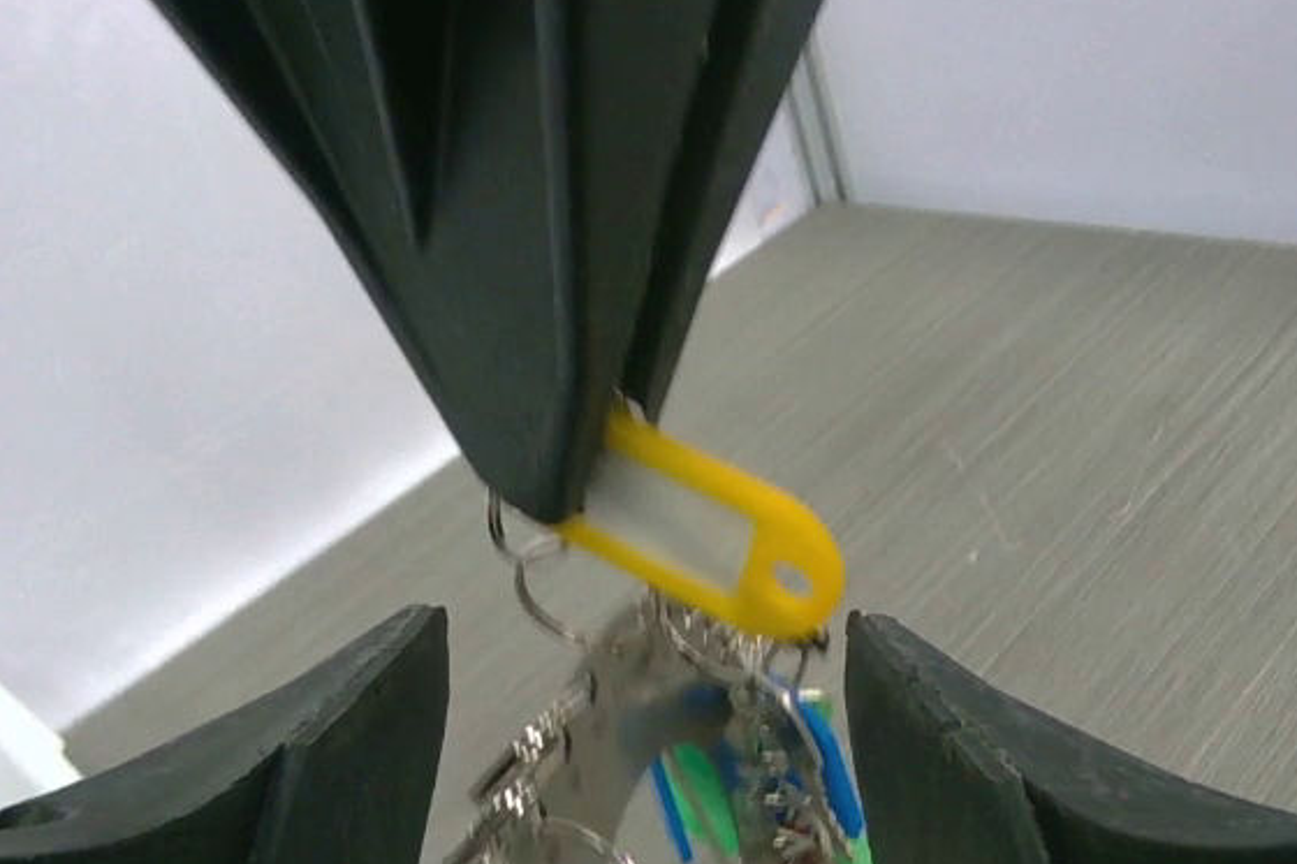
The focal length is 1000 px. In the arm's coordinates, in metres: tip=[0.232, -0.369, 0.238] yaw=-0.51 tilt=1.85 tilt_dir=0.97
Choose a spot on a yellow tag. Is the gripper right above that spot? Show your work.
Yellow tag: pixel (682, 517)
Spot straight below the gripper: below the image
Offset right in the image ≈ 0.015 m
Offset up in the image ≈ -0.020 m, after correcting for the viewing angle (in raw pixels, the point is above the landing spot)
Image right, in the arm's axes = (cos(yaw), sin(yaw)) = (cos(-0.51), sin(-0.51)) = (0.873, -0.488)
Image up, in the arm's axes = (-sin(yaw), cos(yaw)) = (0.488, 0.873)
Move = offset right × image right + offset up × image up = 0.015 × (0.873, -0.488) + (-0.020) × (0.488, 0.873) = (0.003, -0.025) m
New position = tip + move = (0.232, -0.369) + (0.003, -0.025) = (0.235, -0.394) m
Distance to move = √(0.003² + (-0.025)²) = 0.025 m
Lined up (within 0.02 m)? 0.025 ≥ 0.02, so no
